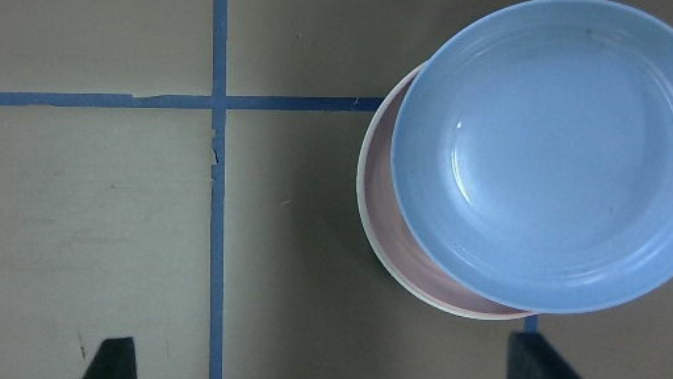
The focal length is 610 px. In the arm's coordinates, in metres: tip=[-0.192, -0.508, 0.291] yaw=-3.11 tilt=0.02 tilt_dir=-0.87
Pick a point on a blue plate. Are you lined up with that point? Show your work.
Blue plate: pixel (539, 137)
Going straight down, the gripper lands at: (291, 170)
Gap right in the picture ≈ 0.157 m
Gap up in the picture ≈ 0.030 m
Picture right, in the arm's axes = (cos(yaw), sin(yaw)) = (cos(-3.11), sin(-3.11)) = (-1.000, -0.032)
Picture up, in the arm's axes = (-sin(yaw), cos(yaw)) = (0.032, -1.000)
Move = gap right × picture right + gap up × picture up = 0.157 × (-1.000, -0.032) + 0.030 × (0.032, -1.000) = (-0.156, -0.035) m
Target = tip + move = (-0.192, -0.508) + (-0.156, -0.035) = (-0.348, -0.543) m
Length of the move = √((-0.156)² + (-0.035)²) = 0.160 m
Lined up (within 0.02 m)? 0.160 ≥ 0.02, so no
